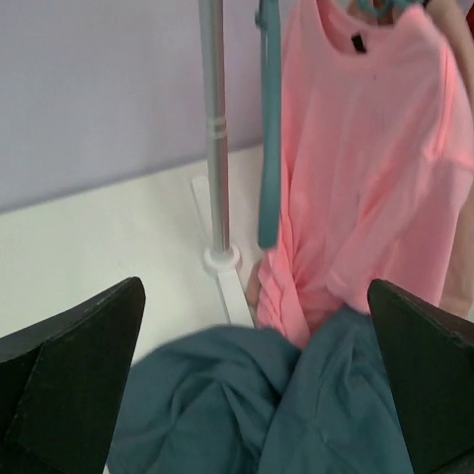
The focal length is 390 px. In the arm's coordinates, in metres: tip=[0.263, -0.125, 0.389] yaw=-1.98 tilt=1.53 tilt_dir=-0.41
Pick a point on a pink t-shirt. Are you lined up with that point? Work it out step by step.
Pink t-shirt: at (379, 153)
Where the gripper would land, going straight down: (263, 445)
Offset right in the image ≈ 0.105 m
Offset up in the image ≈ 0.201 m
Image right, in the arm's axes = (cos(yaw), sin(yaw)) = (cos(-1.98), sin(-1.98)) = (-0.398, -0.917)
Image up, in the arm's axes = (-sin(yaw), cos(yaw)) = (0.917, -0.398)
Move = offset right × image right + offset up × image up = 0.105 × (-0.398, -0.917) + 0.201 × (0.917, -0.398) = (0.143, -0.176) m
New position = tip + move = (0.263, -0.125) + (0.143, -0.176) = (0.406, -0.301) m
Length of the move = √(0.143² + (-0.176)²) = 0.227 m
Lined up (within 0.02 m)? 0.227 ≥ 0.02, so no
